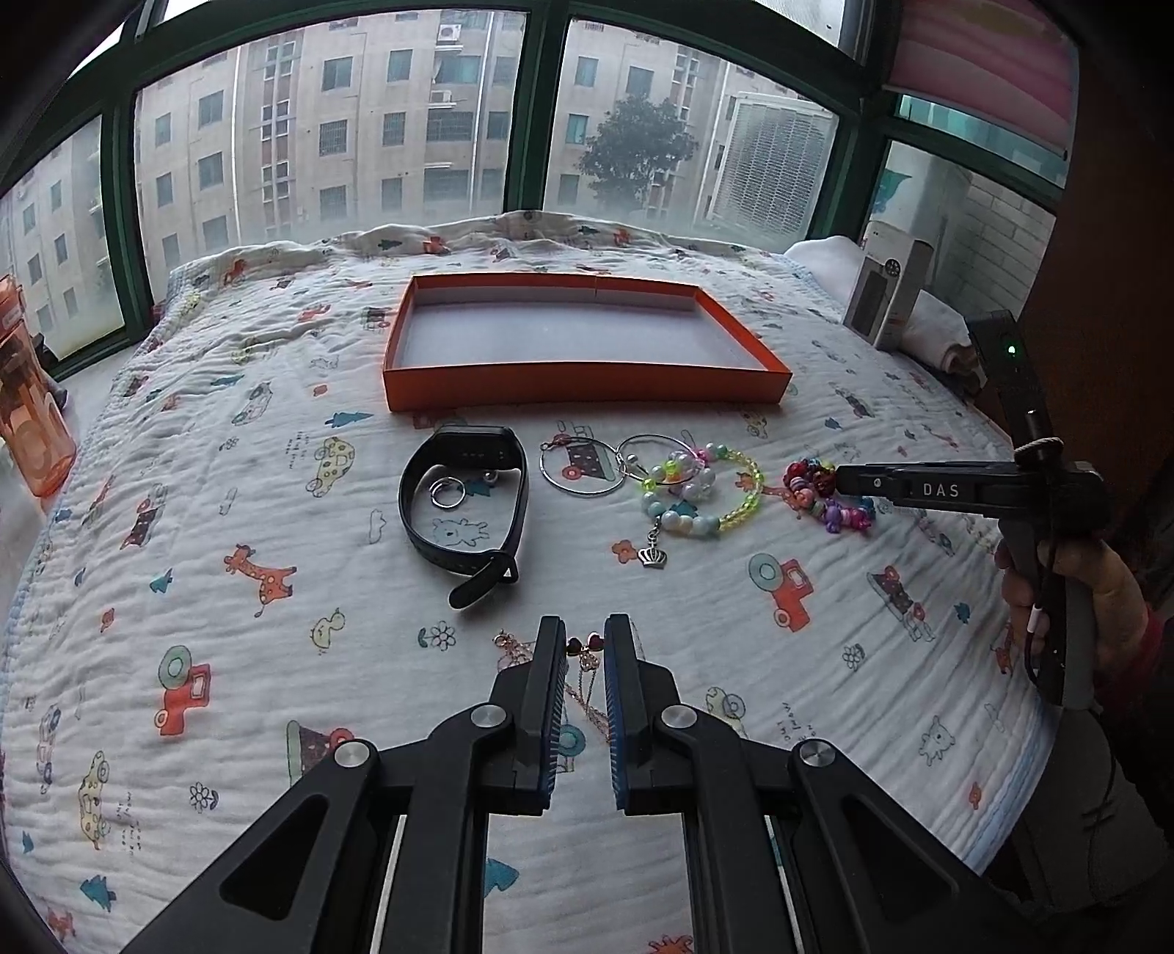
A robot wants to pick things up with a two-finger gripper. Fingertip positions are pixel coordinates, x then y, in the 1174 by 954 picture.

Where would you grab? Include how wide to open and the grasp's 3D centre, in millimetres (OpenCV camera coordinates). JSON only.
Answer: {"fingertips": [[375, 511], [548, 528]], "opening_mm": 85, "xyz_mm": [-60, 4, 204]}

